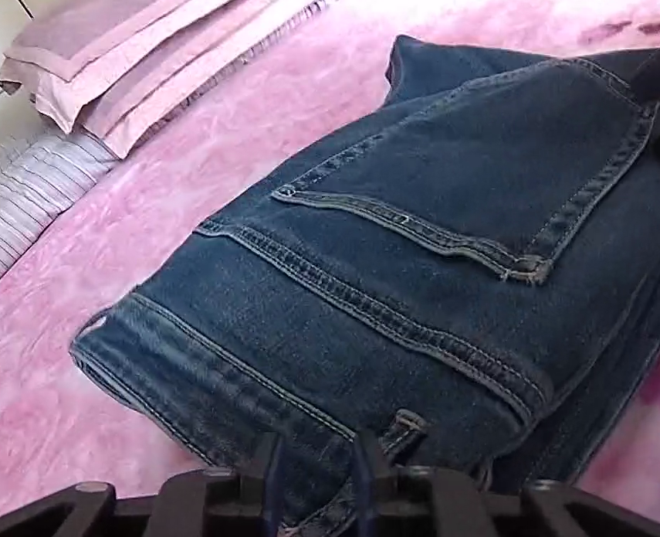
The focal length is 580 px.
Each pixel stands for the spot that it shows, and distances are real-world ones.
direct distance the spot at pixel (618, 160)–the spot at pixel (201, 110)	25.7 inches
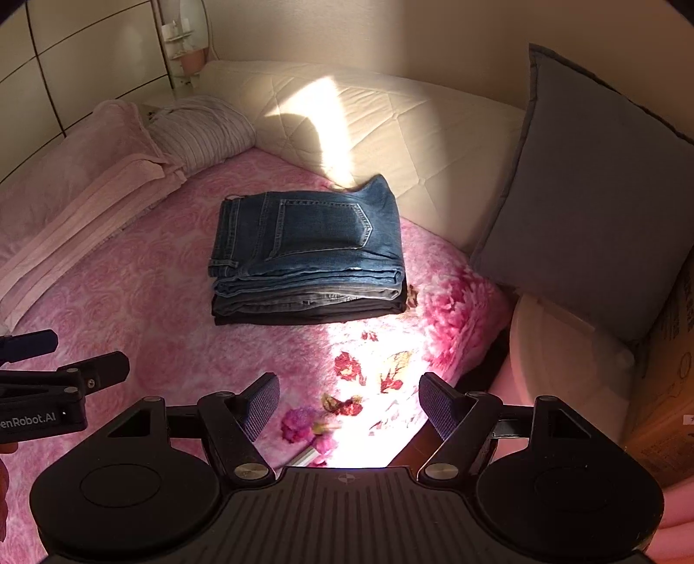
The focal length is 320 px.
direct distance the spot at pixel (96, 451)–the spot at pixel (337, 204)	22.4 inches
